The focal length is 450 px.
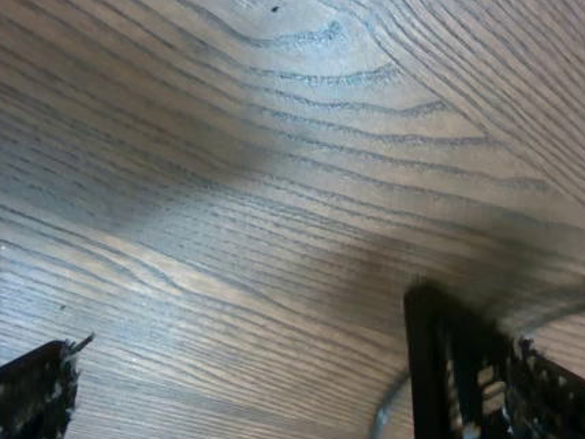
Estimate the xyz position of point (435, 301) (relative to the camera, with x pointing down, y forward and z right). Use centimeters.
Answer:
(4.7, 25.4, 8.2)

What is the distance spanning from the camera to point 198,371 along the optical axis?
0.766 feet

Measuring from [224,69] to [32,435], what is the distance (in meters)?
0.13

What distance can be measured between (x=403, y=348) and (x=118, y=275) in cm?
16.7

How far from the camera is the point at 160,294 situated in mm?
207

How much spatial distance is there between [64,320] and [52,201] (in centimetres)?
5.9

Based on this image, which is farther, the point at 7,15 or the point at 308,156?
the point at 308,156

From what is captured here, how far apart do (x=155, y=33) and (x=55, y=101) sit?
44mm

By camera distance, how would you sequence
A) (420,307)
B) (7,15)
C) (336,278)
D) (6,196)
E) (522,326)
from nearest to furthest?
1. (7,15)
2. (6,196)
3. (336,278)
4. (420,307)
5. (522,326)

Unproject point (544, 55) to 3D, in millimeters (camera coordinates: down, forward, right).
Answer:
(-76, 202, 117)

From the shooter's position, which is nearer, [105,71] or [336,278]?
[105,71]

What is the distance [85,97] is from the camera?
0.535 feet

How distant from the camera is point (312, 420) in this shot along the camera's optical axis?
27.3 centimetres

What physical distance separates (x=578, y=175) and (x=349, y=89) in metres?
0.15

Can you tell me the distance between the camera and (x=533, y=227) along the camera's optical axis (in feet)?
0.81

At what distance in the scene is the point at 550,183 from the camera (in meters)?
0.24

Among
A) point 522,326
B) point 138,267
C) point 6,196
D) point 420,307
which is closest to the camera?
point 6,196

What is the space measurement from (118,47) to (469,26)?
0.14 meters

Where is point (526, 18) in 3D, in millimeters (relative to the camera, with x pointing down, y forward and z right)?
(-89, 192, 104)

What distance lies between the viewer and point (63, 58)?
156 mm

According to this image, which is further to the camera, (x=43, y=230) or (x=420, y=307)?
(x=420, y=307)

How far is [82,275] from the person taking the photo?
19.4cm

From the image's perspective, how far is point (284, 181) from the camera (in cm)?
19.7
